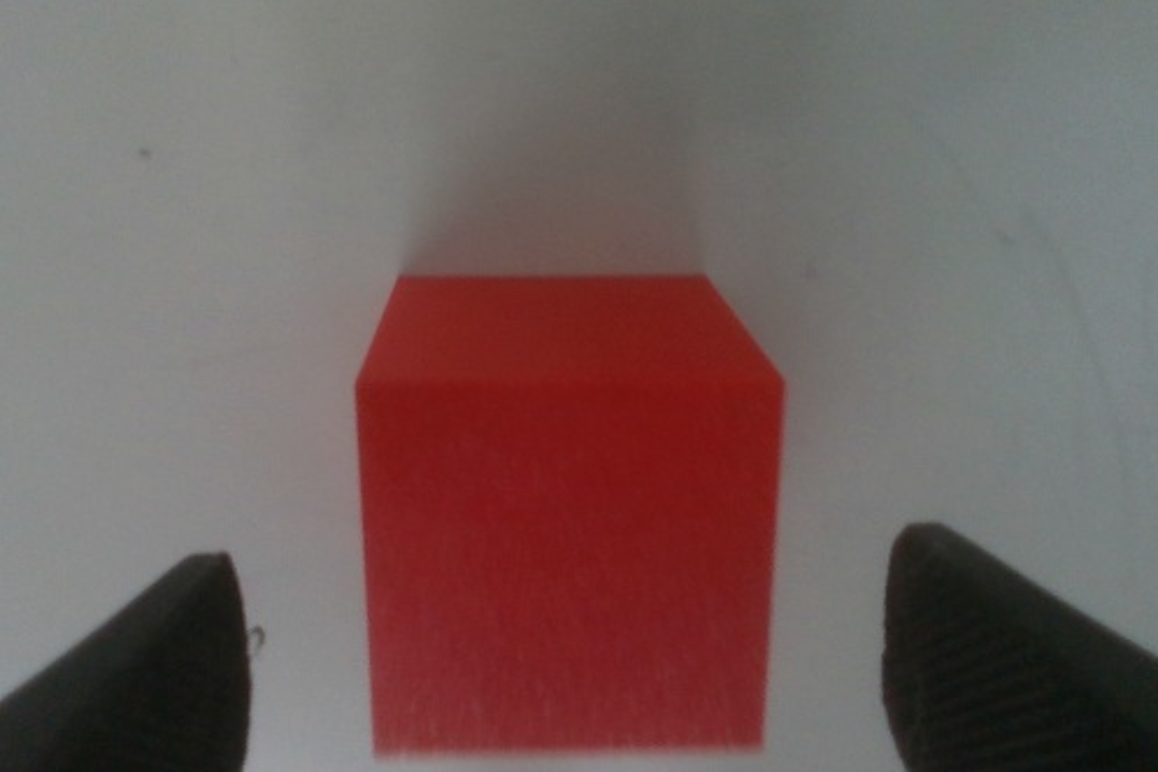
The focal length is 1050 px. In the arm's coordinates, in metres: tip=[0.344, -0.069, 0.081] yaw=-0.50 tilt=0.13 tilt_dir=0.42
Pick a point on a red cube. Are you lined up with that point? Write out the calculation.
Red cube: at (568, 505)
Where the gripper would land: (571, 617)
Error right in the picture: about 0.000 m
Error up in the picture: about 0.013 m
Picture right, in the arm's axes = (cos(yaw), sin(yaw)) = (cos(-0.50), sin(-0.50)) = (0.878, -0.479)
Picture up, in the arm's axes = (-sin(yaw), cos(yaw)) = (0.479, 0.878)
Move = error right * picture right + error up * picture up = 0.000 * (0.878, -0.479) + 0.013 * (0.479, 0.878) = (0.006, 0.011) m
Target = tip + move = (0.344, -0.069) + (0.006, 0.011) = (0.350, -0.058) m
Length of the move = sqrt(0.006^2 + 0.011^2) = 0.013 m
Lined up (within 0.02 m)? 0.013 < 0.02, so yes
